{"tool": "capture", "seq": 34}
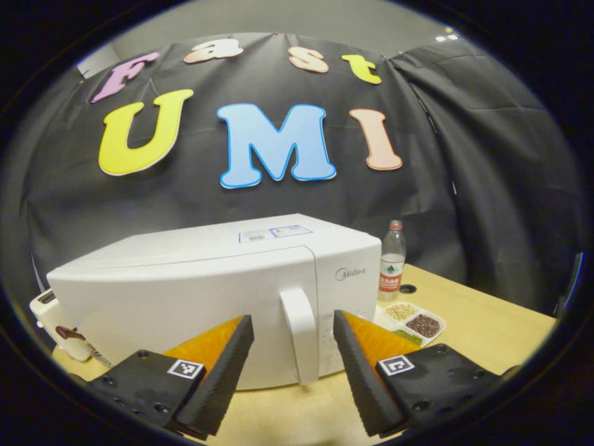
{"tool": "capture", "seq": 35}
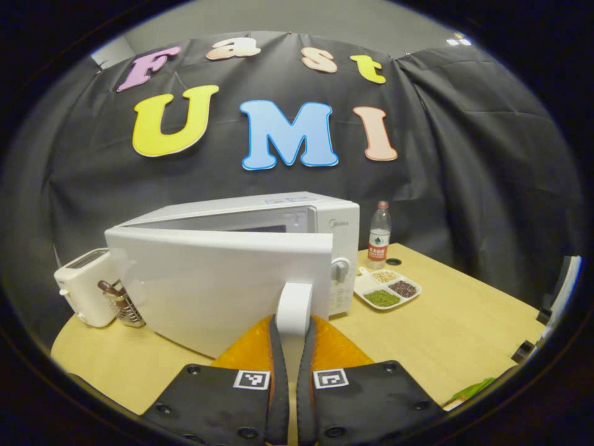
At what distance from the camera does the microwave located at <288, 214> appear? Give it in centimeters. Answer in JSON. {"result_cm": 31.6}
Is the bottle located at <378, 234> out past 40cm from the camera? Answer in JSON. {"result": true}
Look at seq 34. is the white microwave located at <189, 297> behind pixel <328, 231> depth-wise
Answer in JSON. {"result": false}
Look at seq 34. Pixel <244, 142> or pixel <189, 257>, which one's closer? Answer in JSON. {"result": "pixel <189, 257>"}
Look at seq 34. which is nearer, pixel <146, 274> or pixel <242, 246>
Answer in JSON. {"result": "pixel <146, 274>"}
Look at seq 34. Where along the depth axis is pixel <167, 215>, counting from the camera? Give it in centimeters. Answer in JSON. {"result_cm": 46.4}
